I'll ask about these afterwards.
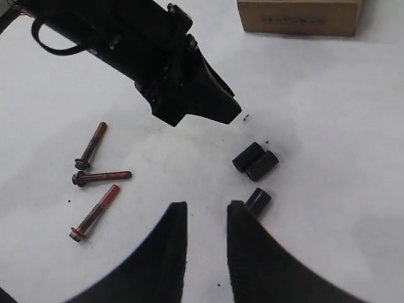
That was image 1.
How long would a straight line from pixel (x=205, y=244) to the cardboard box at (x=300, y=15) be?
roughly 11.8 in
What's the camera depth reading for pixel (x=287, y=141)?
The camera is 13.4 in from pixel (x=287, y=141).
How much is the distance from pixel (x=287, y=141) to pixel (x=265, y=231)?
I'd say 10.3 in.
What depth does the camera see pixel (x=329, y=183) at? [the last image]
Estimated at 12.0 in.
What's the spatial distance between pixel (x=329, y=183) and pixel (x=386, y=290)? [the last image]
Straight line: 3.9 in.
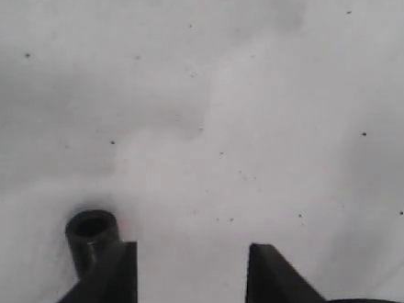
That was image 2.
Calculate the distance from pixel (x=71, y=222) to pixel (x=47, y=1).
It comes to 2.9 in.
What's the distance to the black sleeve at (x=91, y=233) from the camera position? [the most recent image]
Close to 6.0 in.
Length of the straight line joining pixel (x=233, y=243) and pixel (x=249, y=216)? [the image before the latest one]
0.4 in or so.
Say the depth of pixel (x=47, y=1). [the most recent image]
I'd estimate 4.8 in.
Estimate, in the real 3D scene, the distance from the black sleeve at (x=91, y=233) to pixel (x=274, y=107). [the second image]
Straight line: 3.6 in.
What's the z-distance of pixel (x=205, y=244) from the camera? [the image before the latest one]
Its depth is about 12.3 in.
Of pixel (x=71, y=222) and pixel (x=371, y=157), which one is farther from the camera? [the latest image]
That's pixel (x=371, y=157).
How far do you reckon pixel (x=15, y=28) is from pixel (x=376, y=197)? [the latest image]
Close to 8.8 in.
